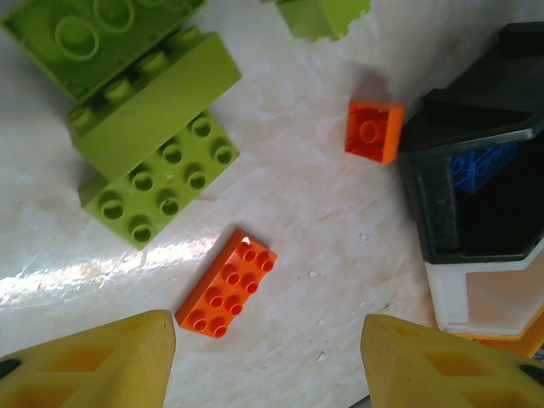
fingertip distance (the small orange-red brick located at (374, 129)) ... 14cm.
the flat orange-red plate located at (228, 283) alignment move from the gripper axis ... 2cm left and 5cm down.
